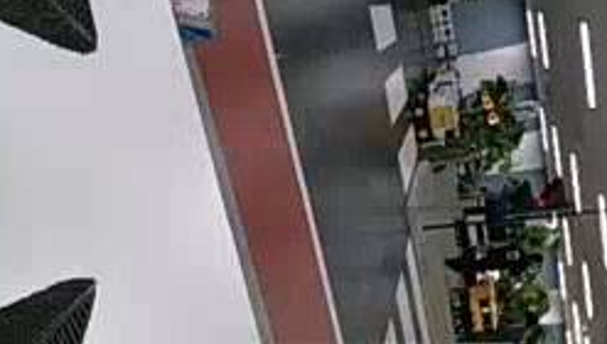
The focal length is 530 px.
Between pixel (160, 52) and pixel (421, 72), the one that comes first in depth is pixel (160, 52).
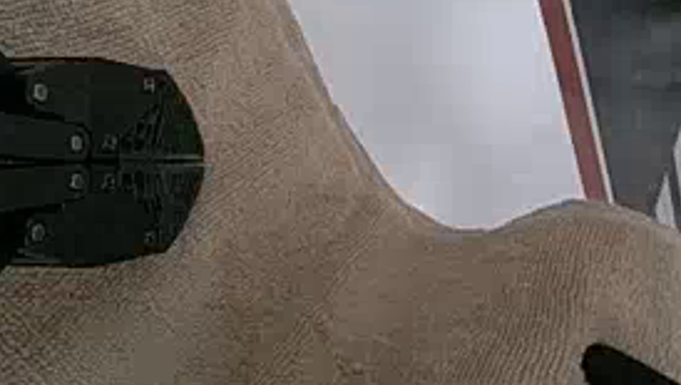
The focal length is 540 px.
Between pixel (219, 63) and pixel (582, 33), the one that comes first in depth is pixel (219, 63).
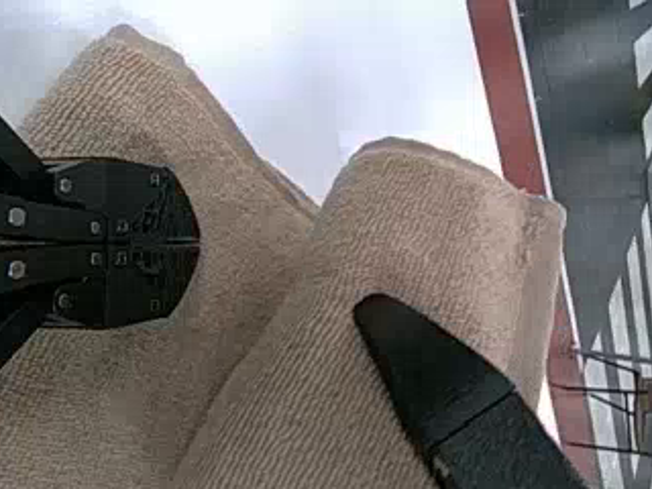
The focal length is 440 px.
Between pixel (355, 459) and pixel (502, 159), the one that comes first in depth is pixel (355, 459).
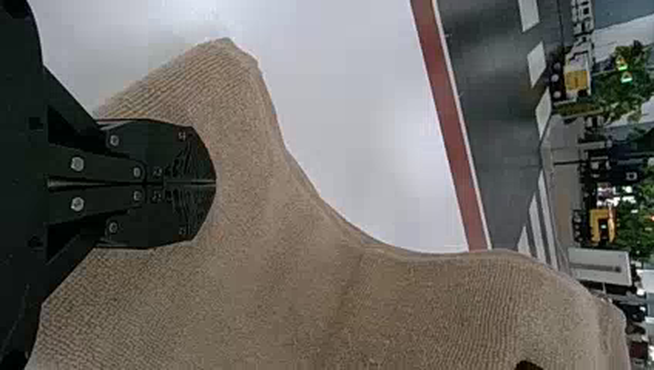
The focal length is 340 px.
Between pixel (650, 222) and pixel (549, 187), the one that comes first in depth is pixel (549, 187).
